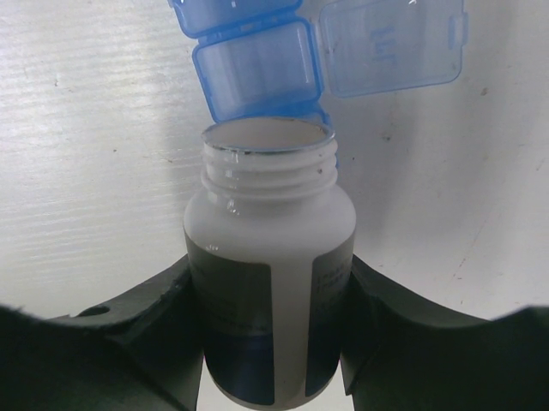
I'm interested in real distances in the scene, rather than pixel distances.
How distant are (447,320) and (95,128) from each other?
0.470ft

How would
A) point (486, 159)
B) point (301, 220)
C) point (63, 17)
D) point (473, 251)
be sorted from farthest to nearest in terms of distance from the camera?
1. point (473, 251)
2. point (486, 159)
3. point (63, 17)
4. point (301, 220)

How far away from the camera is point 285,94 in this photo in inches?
4.40

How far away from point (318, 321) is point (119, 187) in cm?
11.0

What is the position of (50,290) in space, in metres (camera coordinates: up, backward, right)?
(-0.047, -0.186, -0.127)

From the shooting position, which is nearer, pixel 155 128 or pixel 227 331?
pixel 227 331

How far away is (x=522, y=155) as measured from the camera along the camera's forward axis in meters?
0.141

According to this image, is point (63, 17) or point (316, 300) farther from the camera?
point (63, 17)

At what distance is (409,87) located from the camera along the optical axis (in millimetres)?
128

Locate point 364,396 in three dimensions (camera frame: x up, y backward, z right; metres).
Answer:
(-0.051, -0.089, 0.024)

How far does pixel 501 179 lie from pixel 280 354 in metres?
0.124

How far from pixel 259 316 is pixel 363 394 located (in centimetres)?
3.6

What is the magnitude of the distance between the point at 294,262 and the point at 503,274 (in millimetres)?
149

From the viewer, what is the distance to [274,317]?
0.088m

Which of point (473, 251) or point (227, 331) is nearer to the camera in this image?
point (227, 331)

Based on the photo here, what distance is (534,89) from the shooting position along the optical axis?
5.03 inches

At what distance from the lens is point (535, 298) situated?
0.595ft

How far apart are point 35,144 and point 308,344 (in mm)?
140

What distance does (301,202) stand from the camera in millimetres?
82

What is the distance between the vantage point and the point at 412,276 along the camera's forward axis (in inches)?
6.89

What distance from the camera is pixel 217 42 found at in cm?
10.4

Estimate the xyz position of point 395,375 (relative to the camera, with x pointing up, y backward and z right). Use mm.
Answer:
(-34, -68, 25)

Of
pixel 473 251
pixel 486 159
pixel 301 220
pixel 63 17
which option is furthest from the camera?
pixel 473 251
